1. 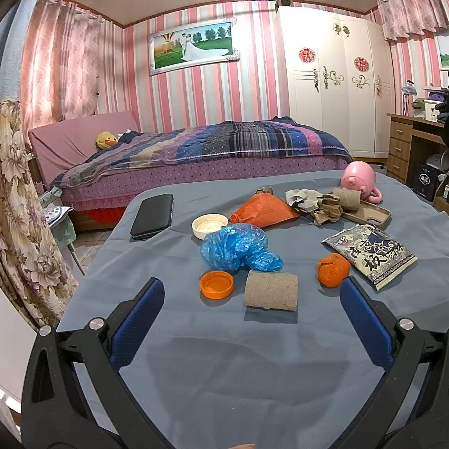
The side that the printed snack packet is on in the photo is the right.
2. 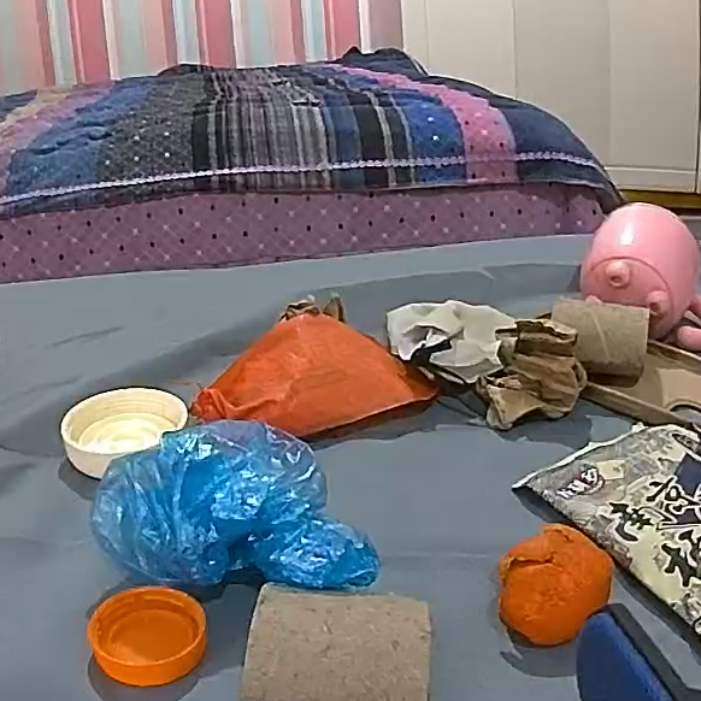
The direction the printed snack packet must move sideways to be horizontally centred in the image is left.
